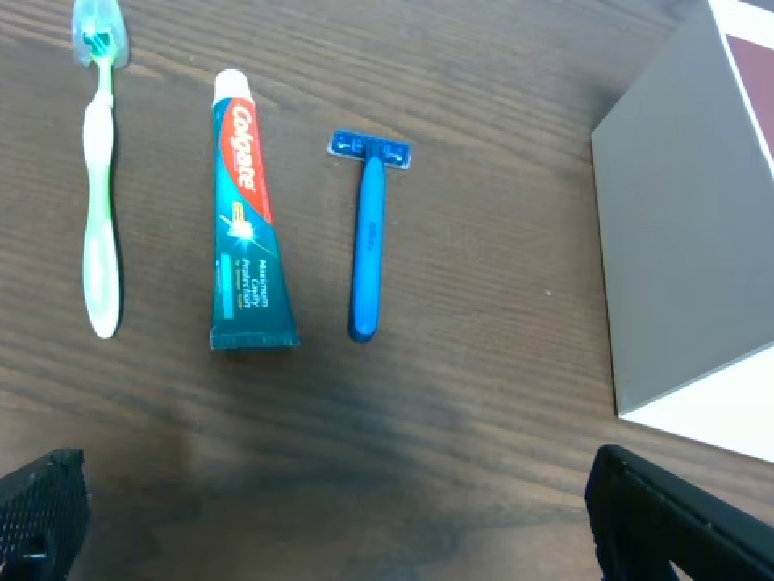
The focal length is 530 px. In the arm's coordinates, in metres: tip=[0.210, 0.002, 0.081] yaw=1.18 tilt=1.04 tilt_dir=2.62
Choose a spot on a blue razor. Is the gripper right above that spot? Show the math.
Blue razor: at (379, 152)
Spot straight below the gripper: (263, 543)
Error right in the picture ≈ 0.045 m
Error up in the picture ≈ 0.181 m
Picture right, in the arm's axes = (cos(yaw), sin(yaw)) = (cos(1.18), sin(1.18)) = (0.381, 0.925)
Picture up, in the arm's axes = (-sin(yaw), cos(yaw)) = (-0.925, 0.381)
Move = error right × picture right + error up × picture up = 0.045 × (0.381, 0.925) + 0.181 × (-0.925, 0.381) = (-0.150, 0.111) m
New position = tip + move = (0.210, 0.002) + (-0.150, 0.111) = (0.060, 0.113) m
Length of the move = √((-0.150)² + 0.111²) = 0.187 m
Lined up (within 0.02 m)? 0.187 ≥ 0.02, so no
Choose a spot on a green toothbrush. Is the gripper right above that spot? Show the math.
Green toothbrush: at (100, 33)
Spot straight below the gripper: (263, 543)
Error right in the picture ≈ -0.100 m
Error up in the picture ≈ 0.224 m
Picture right, in the arm's axes = (cos(yaw), sin(yaw)) = (cos(1.18), sin(1.18)) = (0.381, 0.925)
Picture up, in the arm's axes = (-sin(yaw), cos(yaw)) = (-0.925, 0.381)
Move = error right × picture right + error up × picture up = -0.100 × (0.381, 0.925) + 0.224 × (-0.925, 0.381) = (-0.245, -0.007) m
New position = tip + move = (0.210, 0.002) + (-0.245, -0.007) = (-0.035, -0.005) m
Length of the move = √((-0.245)² + (-0.007)²) = 0.245 m
Lined up (within 0.02 m)? 0.245 ≥ 0.02, so no
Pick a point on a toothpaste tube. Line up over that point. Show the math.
Toothpaste tube: at (253, 323)
Spot straight below the gripper: (263, 543)
Error right in the picture ≈ -0.011 m
Error up in the picture ≈ 0.076 m
Picture right, in the arm's axes = (cos(yaw), sin(yaw)) = (cos(1.18), sin(1.18)) = (0.381, 0.925)
Picture up, in the arm's axes = (-sin(yaw), cos(yaw)) = (-0.925, 0.381)
Move = error right × picture right + error up × picture up = -0.011 × (0.381, 0.925) + 0.076 × (-0.925, 0.381) = (-0.074, 0.019) m
New position = tip + move = (0.210, 0.002) + (-0.074, 0.019) = (0.136, 0.021) m
Length of the move = √((-0.074)² + 0.019²) = 0.076 m
Lined up to begin with (within 0.02 m)? 0.076 ≥ 0.02, so no
